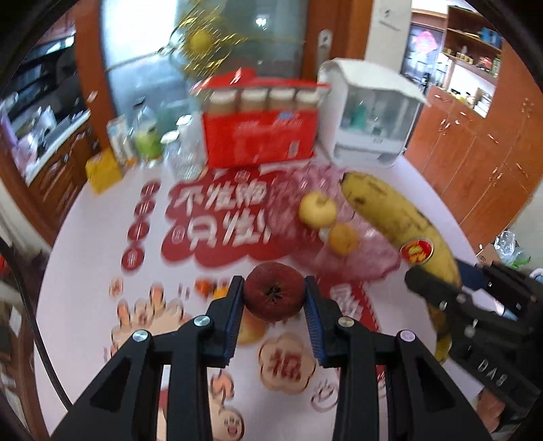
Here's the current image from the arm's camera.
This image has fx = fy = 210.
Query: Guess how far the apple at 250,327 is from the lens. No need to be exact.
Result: Approximately 234 millimetres
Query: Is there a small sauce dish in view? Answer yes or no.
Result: No
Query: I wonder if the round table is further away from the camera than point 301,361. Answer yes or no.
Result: Not in frame
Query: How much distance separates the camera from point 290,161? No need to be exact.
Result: Approximately 531 millimetres
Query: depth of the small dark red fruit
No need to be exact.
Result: Approximately 100 millimetres
